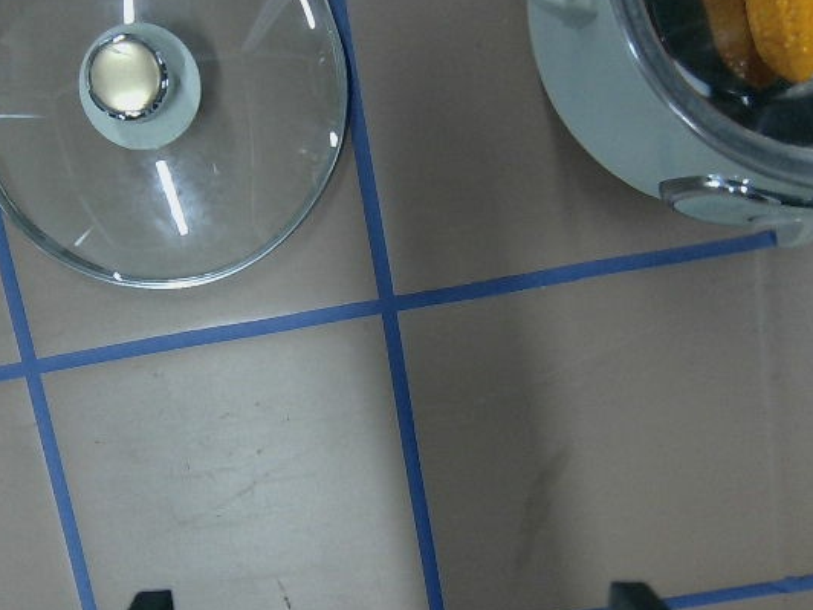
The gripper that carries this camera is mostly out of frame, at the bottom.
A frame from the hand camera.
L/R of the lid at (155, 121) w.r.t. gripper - left
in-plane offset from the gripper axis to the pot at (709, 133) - right 0.154 m / up 0.136 m
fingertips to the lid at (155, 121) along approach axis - 0.257 m
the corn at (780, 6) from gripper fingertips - 0.366 m
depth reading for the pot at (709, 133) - 0.311 m
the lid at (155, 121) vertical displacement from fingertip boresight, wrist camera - up 0.160 m
